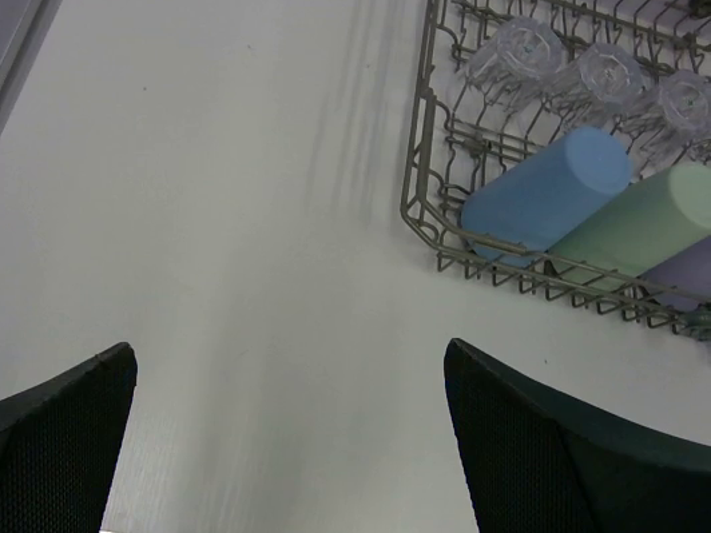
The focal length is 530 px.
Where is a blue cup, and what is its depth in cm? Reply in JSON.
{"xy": [564, 183], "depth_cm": 39.8}
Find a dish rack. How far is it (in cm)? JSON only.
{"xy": [650, 10], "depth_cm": 66.3}
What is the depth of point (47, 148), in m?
0.473
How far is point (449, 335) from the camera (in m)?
0.485
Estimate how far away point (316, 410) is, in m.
0.442
